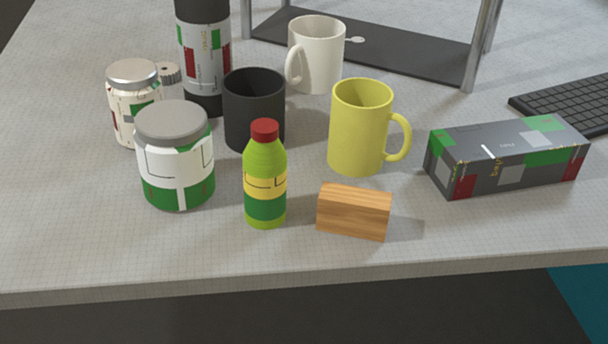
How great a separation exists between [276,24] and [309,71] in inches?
10.29

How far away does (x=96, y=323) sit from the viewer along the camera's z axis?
4.769ft

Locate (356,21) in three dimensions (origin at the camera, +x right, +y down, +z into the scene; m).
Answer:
(0.107, -0.305, 1.118)

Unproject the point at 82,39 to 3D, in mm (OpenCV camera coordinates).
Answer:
(-414, -248, 1025)

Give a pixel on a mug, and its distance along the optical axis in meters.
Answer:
(315,54), 0.855 meters

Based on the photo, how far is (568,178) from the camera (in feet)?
2.431

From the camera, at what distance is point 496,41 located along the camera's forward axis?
42.83 inches

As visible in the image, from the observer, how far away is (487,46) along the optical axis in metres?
1.036

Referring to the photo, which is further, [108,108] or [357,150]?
[108,108]

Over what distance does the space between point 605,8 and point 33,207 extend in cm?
123.6

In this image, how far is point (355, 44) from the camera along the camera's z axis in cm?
103.7

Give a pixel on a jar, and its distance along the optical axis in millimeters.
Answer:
[131, 94], 705 millimeters

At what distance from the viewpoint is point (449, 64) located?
3.241ft

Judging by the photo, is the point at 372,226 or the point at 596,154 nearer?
the point at 372,226

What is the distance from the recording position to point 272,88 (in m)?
0.783

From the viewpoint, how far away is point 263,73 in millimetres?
775

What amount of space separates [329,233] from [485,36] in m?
0.432

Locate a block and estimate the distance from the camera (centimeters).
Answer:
[353,211], 62.2 centimeters

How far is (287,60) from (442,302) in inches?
38.78
